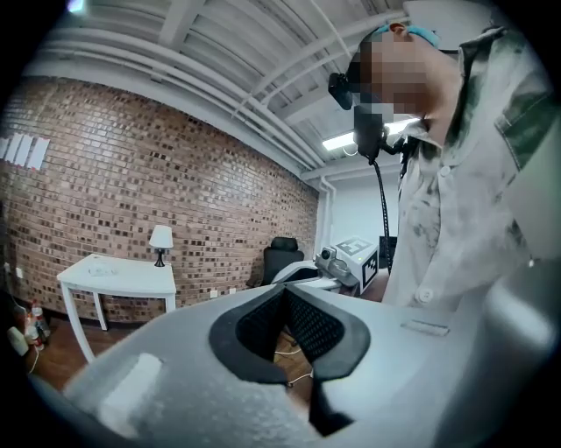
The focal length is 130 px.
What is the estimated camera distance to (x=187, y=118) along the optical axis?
3.371ft

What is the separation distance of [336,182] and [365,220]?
3.316ft

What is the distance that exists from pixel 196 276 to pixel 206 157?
4.212ft

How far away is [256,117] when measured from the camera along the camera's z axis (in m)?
1.28

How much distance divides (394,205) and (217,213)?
2.72 metres

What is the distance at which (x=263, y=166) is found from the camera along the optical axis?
6.051 ft

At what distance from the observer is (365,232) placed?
83.35 inches

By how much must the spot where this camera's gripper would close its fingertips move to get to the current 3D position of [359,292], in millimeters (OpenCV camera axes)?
(123, 65, 77)

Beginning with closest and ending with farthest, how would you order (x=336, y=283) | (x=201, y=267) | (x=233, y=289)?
1. (x=336, y=283)
2. (x=201, y=267)
3. (x=233, y=289)

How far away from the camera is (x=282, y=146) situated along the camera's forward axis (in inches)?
71.54

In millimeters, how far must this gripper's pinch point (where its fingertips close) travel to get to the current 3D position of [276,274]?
1522

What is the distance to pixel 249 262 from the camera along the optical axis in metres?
1.70

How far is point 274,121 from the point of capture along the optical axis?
1.34 metres

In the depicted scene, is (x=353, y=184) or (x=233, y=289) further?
(x=353, y=184)

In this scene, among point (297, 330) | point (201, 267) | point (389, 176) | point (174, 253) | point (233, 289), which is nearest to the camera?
point (297, 330)

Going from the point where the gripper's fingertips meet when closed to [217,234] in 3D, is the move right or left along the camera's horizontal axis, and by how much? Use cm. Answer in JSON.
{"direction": "left", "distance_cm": 72.0}

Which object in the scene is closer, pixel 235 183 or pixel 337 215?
pixel 235 183

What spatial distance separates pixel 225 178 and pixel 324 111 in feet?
5.26

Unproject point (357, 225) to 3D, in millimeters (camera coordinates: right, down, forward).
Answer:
(1381, 58, 2224)

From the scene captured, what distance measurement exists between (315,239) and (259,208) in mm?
1694

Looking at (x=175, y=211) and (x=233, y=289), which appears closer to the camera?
(x=175, y=211)

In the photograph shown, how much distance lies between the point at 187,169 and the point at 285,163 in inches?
60.75

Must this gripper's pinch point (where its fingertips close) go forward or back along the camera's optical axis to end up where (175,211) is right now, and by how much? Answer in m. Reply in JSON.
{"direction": "forward", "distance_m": 0.959}

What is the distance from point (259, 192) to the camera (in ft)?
5.92

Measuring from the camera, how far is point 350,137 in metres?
1.23

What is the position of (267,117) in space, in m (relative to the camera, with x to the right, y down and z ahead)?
(-0.161, -1.230, 1.310)

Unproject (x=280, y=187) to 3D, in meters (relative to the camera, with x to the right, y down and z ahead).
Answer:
(-0.024, -0.563, 2.107)
